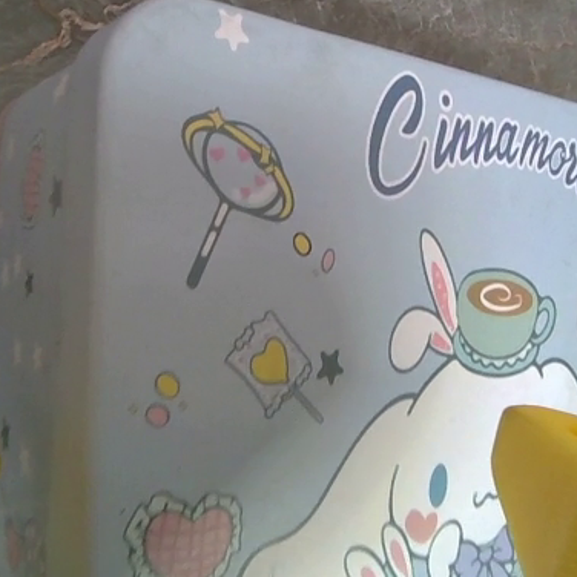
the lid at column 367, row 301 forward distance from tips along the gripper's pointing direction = 1.9 cm
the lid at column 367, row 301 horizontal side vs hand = right
